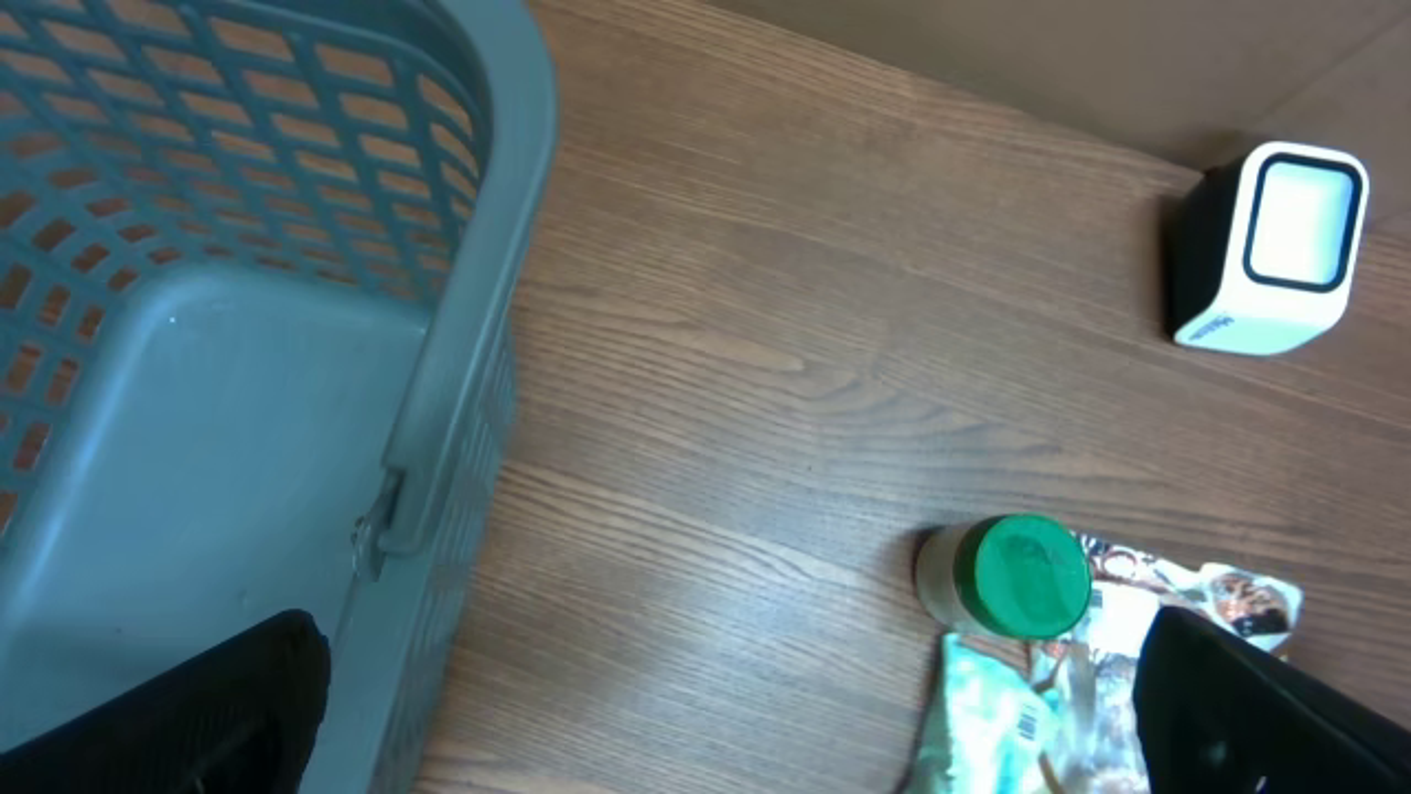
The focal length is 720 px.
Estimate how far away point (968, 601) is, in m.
0.381
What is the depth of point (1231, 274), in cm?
46.1
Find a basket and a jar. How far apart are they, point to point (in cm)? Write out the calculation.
Basket: at (199, 276), depth: about 41.8 cm
Jar: at (1002, 565), depth: about 37.5 cm
Offset in the image plane: about 48.1 cm
Depth offset = 41.8 - 37.5 = 4.3 cm
Distance = sqrt(offset in the image plane^2 + depth offset^2) = sqrt(48.1^2 + 4.3^2) = 48.3 cm
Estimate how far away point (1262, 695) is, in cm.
7.3
